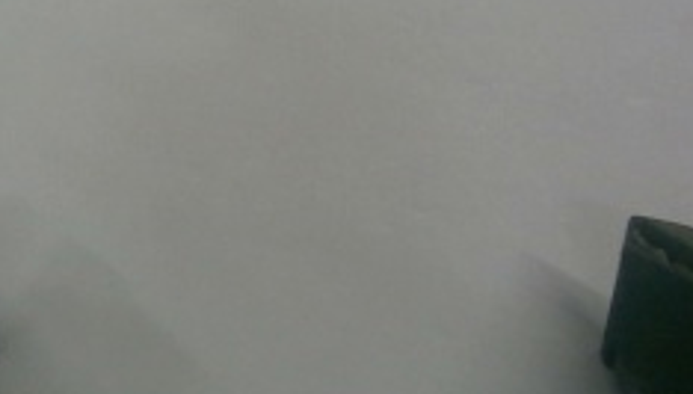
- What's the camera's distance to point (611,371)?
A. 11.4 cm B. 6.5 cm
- A
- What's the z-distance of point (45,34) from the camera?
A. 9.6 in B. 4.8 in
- B
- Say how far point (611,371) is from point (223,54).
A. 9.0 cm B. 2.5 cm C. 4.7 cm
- A
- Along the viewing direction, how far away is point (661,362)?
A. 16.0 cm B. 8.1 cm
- B
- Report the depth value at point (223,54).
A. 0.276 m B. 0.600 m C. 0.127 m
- C
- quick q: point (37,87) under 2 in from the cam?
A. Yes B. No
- B
